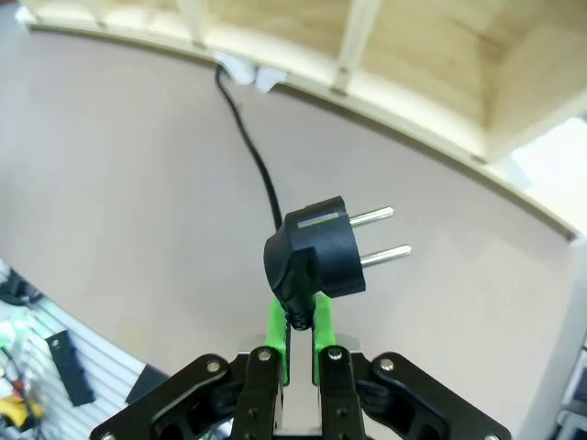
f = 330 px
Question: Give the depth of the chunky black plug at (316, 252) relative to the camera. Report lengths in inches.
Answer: Approx. 4.6in

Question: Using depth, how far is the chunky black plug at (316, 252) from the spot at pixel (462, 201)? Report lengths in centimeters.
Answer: Approx. 37.2cm

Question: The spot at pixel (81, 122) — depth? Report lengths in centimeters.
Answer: Approx. 41.8cm

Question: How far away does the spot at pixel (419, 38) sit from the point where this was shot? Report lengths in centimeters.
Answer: Approx. 36.2cm

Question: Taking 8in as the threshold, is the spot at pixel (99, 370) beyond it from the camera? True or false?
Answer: True

